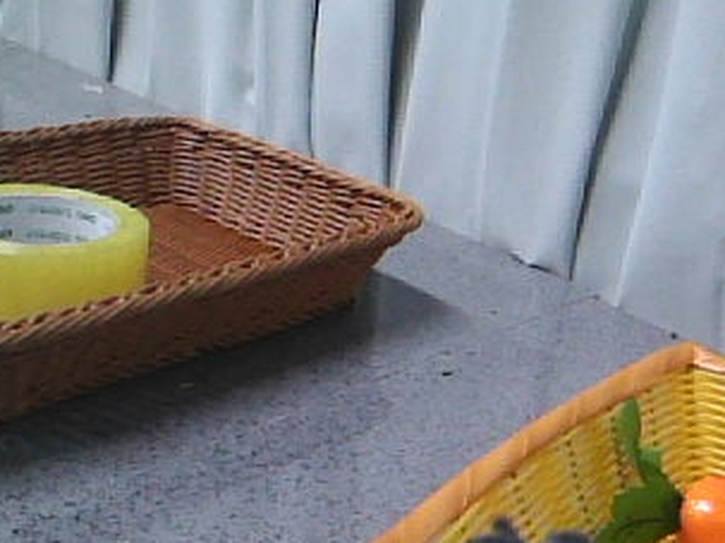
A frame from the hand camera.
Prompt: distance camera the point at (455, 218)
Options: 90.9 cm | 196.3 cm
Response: 90.9 cm

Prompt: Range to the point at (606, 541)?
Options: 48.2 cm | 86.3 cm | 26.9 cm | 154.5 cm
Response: 48.2 cm

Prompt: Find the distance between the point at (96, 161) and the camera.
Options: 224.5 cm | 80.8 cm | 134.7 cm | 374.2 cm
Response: 80.8 cm

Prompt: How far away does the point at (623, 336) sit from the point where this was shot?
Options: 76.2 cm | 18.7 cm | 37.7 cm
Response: 76.2 cm

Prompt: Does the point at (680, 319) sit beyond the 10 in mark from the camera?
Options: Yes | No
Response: Yes

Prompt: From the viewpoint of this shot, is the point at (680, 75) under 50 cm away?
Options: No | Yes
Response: No

